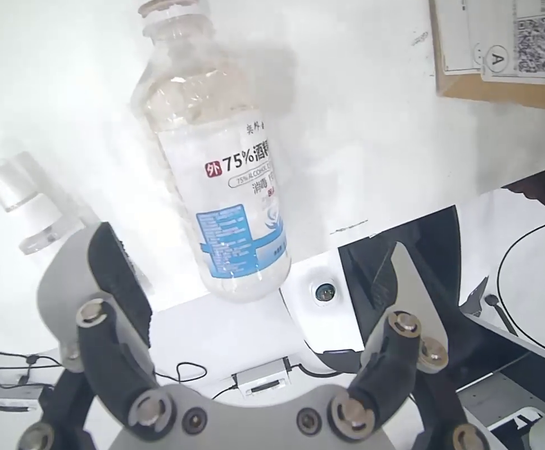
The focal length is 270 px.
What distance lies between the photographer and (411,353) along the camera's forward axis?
0.074 m

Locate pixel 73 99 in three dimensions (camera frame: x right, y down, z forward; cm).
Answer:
(-12.2, -7.8, 15.5)

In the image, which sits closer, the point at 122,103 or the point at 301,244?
the point at 122,103

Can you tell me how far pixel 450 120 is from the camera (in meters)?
0.224

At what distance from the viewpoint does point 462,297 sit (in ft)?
2.611

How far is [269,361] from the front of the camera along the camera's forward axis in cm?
124.6

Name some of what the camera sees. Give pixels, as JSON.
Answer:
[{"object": "clear plastic white-capped bottle", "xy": [210, 158]}]

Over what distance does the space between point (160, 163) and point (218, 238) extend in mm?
78

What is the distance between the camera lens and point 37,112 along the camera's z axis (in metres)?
0.152

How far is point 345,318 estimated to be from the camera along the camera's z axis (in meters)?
0.691

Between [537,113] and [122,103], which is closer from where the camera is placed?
[122,103]

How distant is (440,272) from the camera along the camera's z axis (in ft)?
2.463

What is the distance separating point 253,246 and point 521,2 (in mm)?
183

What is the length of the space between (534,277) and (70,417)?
2.080 metres

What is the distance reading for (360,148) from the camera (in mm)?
217

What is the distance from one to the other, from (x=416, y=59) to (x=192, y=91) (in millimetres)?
168

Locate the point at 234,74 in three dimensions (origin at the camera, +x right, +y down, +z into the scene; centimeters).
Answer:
(-1.8, -7.1, 12.7)

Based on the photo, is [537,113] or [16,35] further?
[537,113]
